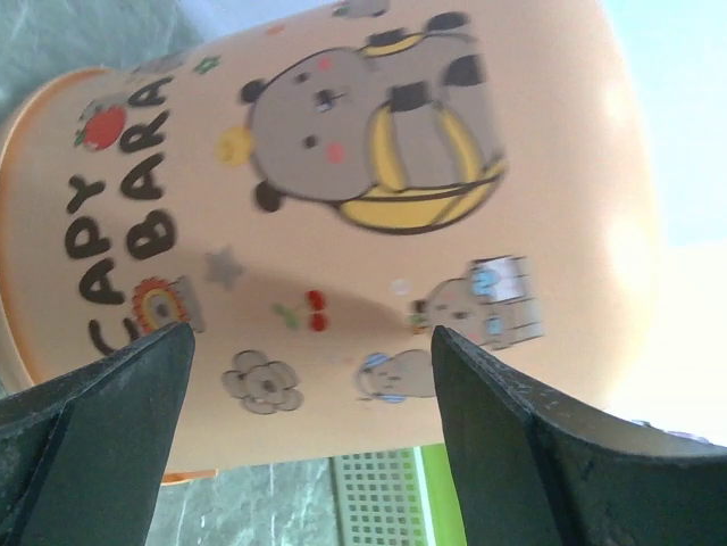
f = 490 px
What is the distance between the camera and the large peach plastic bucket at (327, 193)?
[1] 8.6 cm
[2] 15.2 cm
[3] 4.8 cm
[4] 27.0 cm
2
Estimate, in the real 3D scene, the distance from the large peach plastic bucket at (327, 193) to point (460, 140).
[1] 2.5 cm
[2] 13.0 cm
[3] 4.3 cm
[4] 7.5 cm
3
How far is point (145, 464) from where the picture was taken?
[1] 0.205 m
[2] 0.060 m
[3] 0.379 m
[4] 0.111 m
4
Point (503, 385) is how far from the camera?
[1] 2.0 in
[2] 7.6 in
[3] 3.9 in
3
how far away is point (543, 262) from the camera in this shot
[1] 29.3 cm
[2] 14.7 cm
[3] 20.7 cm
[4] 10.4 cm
2
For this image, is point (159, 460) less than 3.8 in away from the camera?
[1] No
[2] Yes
1
